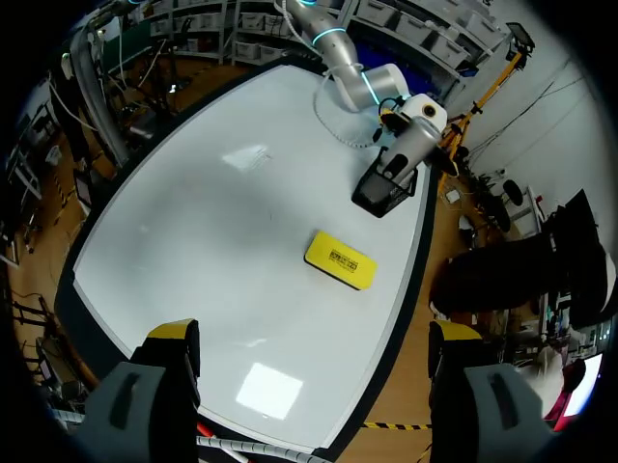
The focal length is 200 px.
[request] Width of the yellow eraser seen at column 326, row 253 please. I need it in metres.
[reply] 0.051 metres
